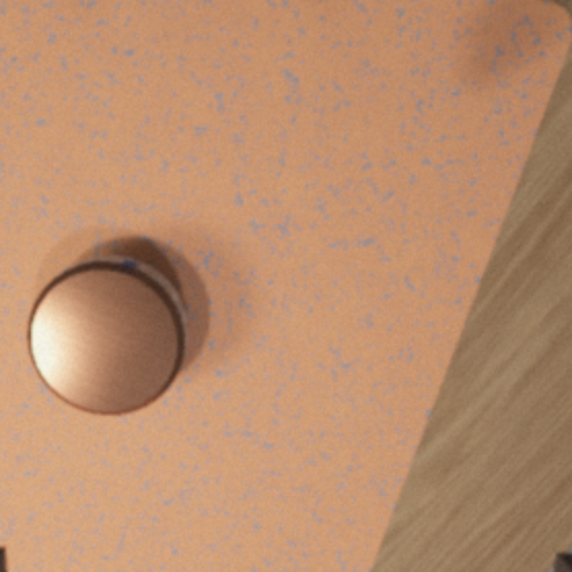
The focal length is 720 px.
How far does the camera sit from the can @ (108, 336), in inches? 14.6 in.
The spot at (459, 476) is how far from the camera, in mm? 439 mm.
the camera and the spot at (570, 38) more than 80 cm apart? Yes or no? No.
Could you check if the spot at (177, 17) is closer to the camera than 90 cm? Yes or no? Yes.
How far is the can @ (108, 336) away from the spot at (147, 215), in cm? 7.2 cm.
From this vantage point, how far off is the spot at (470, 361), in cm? 42.7 cm.
